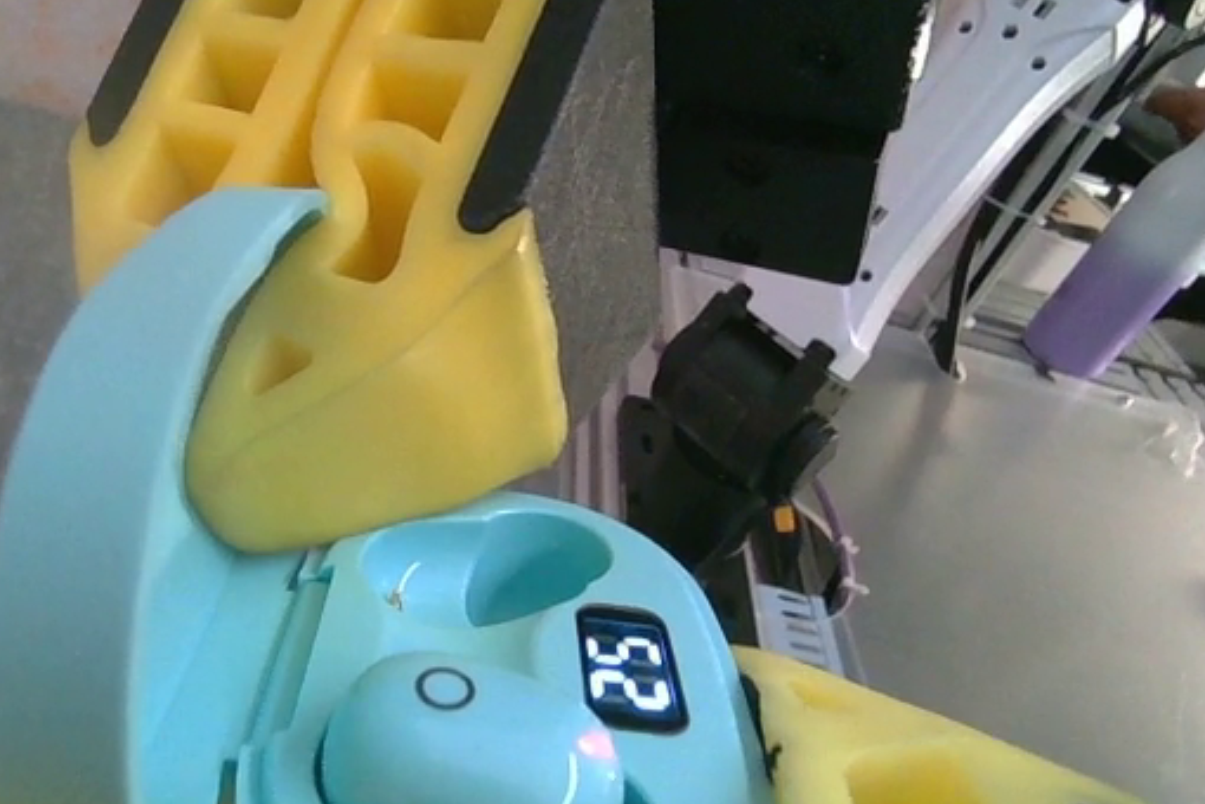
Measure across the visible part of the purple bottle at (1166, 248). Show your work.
Real span ≈ 7.3 cm
Opposite edges: (1120, 209), (1196, 273)
Apparent span = √((1196 − 1120)² + (273 − 209)²) = 99 px
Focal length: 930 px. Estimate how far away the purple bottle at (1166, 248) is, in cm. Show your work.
Depth = focal length × real span ÷ apparent span = 930 × 7.3 ÷ 99 = 68.6 cm
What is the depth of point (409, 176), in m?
0.082
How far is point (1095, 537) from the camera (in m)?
0.630
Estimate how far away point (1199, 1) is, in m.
0.365
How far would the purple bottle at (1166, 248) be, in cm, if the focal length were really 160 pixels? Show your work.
Depth = focal length × real span ÷ apparent span = 160 × 7.3 ÷ 99 = 11.8 cm
